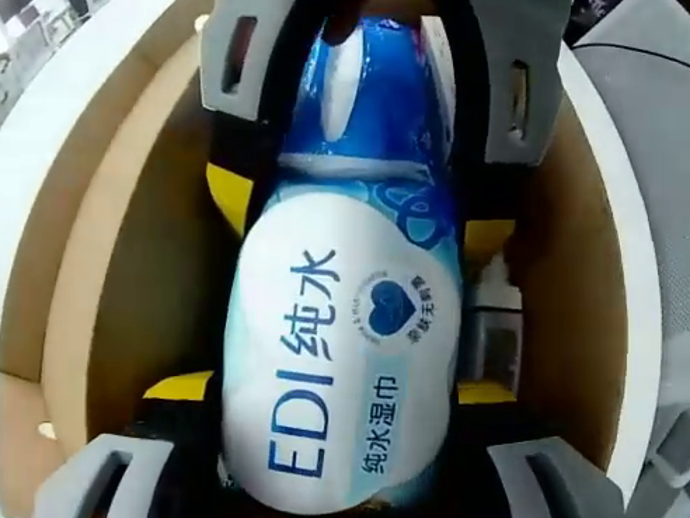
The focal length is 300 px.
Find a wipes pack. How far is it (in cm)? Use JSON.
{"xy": [345, 306], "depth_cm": 8.6}
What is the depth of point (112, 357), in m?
0.08
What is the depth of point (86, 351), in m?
0.07
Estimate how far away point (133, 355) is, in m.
0.09
